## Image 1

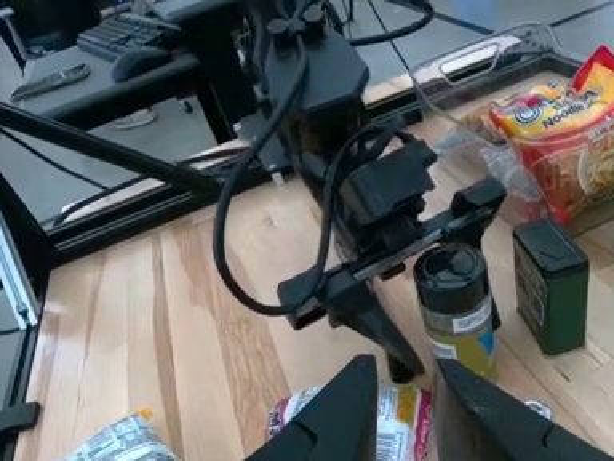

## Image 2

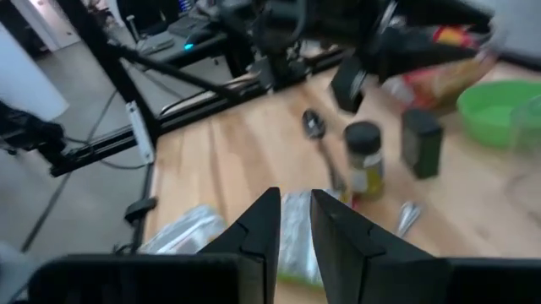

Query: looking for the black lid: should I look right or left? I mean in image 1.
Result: Right
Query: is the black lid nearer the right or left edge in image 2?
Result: Right
